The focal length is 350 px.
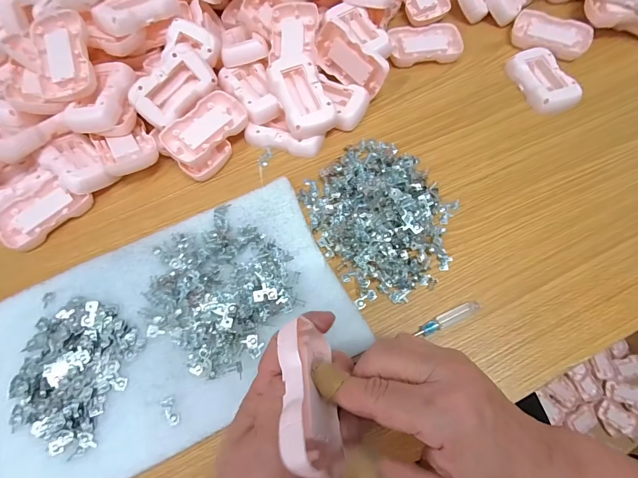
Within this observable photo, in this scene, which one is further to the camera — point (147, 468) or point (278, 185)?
point (278, 185)

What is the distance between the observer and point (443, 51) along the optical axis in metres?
0.420

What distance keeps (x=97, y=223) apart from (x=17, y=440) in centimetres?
19.2

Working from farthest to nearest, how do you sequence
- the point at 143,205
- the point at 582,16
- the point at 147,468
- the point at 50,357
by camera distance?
the point at 582,16 → the point at 143,205 → the point at 50,357 → the point at 147,468

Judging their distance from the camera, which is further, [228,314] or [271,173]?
[271,173]

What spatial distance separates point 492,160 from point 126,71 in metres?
0.406

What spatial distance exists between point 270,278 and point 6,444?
0.782ft

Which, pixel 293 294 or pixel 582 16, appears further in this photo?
pixel 582 16

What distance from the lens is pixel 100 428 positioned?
27.3 centimetres

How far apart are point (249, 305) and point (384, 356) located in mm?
135

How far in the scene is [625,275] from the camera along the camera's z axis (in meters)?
0.318

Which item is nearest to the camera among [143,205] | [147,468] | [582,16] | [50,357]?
[147,468]

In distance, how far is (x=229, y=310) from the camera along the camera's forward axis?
0.295 metres

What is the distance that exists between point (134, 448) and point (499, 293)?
32.7 centimetres

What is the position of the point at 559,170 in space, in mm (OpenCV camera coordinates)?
(253, -72, 366)

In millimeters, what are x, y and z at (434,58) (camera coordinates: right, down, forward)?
(141, -220, 424)

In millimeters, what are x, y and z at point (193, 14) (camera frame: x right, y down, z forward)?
(-149, -267, 414)

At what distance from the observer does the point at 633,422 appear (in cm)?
87.7

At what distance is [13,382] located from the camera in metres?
0.287

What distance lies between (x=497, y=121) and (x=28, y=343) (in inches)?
20.31

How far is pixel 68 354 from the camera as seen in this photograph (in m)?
0.289

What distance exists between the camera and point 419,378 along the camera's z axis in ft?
0.646

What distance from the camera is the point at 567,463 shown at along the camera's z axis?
0.189 m
